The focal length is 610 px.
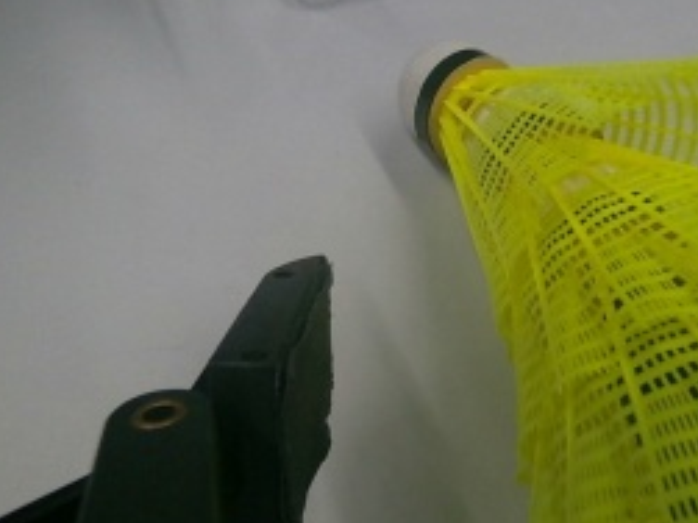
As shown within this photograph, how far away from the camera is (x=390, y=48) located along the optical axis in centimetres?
18.3

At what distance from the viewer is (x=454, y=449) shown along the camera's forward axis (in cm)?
11.5

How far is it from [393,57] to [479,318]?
9.1 cm

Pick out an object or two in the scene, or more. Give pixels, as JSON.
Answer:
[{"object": "skirt", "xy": [663, 315]}]

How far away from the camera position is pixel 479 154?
11.4 cm

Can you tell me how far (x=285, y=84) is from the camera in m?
0.17

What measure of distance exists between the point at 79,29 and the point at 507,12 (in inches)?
5.24

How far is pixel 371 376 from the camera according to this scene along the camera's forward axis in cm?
12.4

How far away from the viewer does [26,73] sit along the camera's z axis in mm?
182

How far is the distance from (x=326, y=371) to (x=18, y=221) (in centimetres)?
9.8

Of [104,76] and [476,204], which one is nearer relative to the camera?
[476,204]

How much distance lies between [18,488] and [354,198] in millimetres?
90

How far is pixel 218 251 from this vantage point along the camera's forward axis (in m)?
0.14

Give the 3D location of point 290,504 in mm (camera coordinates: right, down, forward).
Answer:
(-7, 28, 72)

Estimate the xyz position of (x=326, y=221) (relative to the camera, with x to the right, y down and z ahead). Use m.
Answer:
(-0.005, -0.010, 0.147)

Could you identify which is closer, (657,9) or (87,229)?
(87,229)

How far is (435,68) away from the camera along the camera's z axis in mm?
136

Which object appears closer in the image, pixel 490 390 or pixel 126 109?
pixel 490 390
